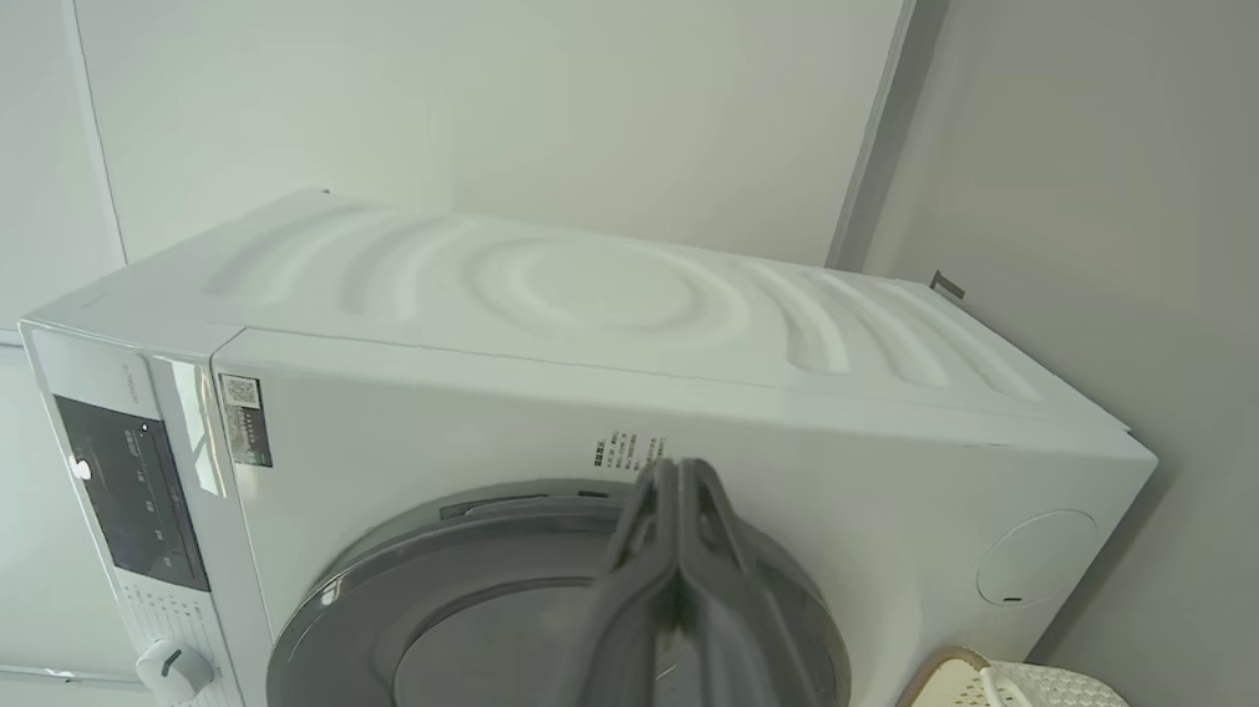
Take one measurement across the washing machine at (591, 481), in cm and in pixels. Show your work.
True size ≈ 73.7 cm
Edge pixels: (109, 582), (1064, 383)
Apparent size = √((1064 − 109)² + (582 − 383)²) = 976 px
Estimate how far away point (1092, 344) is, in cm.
54.8
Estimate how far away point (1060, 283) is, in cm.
59.3
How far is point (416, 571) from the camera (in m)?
0.386
